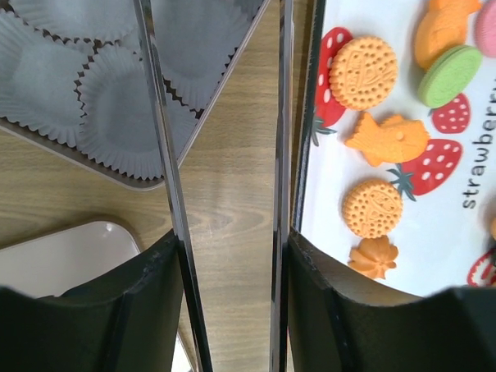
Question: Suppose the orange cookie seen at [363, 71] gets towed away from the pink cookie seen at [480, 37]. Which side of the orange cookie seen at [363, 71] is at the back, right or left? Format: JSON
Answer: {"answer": "right"}

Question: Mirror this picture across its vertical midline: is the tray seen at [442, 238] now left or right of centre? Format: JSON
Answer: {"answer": "left"}

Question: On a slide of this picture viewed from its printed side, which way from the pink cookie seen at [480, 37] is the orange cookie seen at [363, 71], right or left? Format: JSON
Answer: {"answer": "left"}

